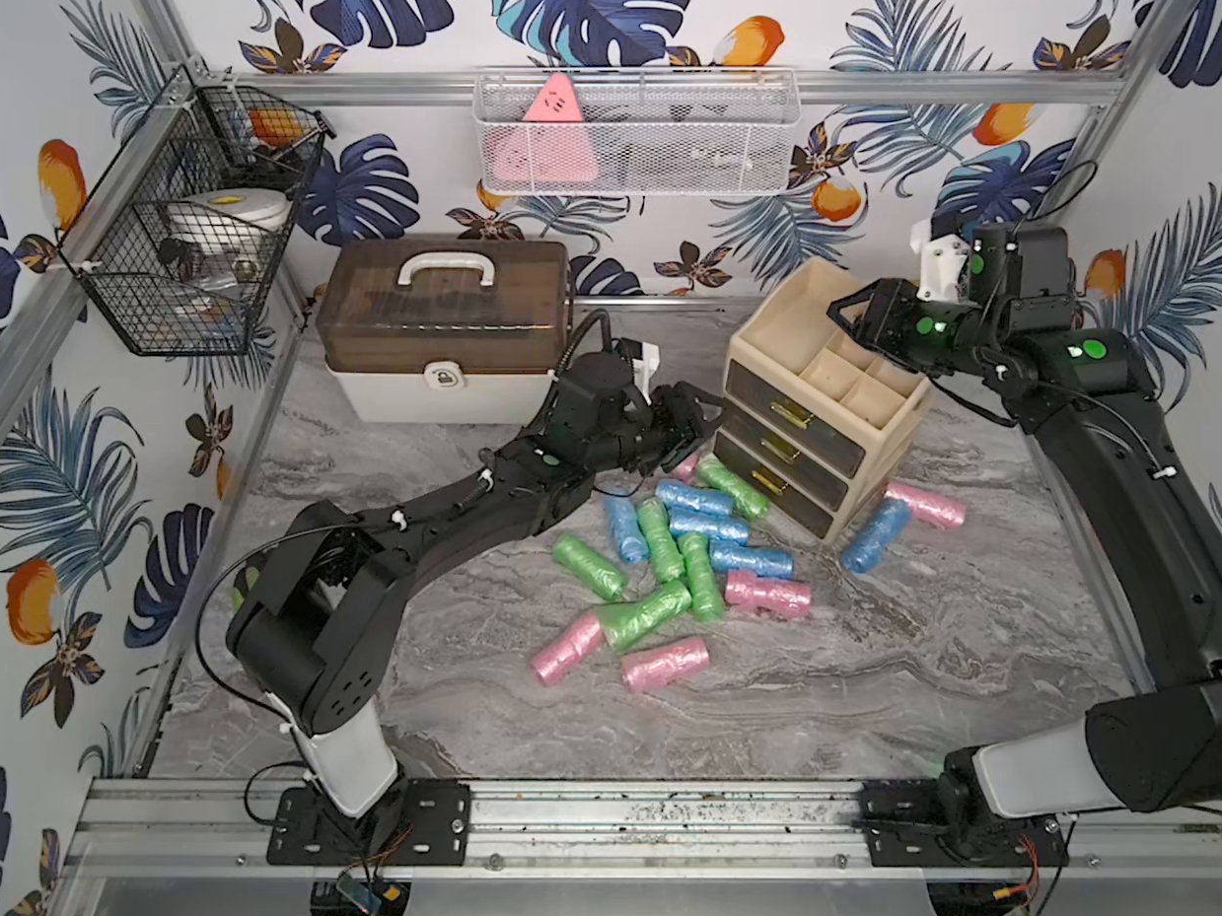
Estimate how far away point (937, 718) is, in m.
0.83
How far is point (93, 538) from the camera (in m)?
0.80
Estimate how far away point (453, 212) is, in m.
1.15
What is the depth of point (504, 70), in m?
0.94
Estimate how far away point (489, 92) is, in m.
0.94
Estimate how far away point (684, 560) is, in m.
0.92
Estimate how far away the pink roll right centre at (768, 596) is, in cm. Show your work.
Edges: (723, 588), (812, 604)
Actual span ~ 10.7 cm
Apparent span = sqrt((812 - 723)**2 + (604 - 588)**2) = 90 px
Focal length ~ 740 px
Depth = focal length * actual span / apparent span = 740 * 10.7 / 90 = 88.0 cm
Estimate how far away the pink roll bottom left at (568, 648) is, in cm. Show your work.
Edges: (537, 680), (600, 617)
Actual span ~ 9.9 cm
Apparent span = sqrt((600 - 537)**2 + (680 - 617)**2) = 89 px
Depth = focal length * actual span / apparent span = 740 * 9.9 / 89 = 82.3 cm
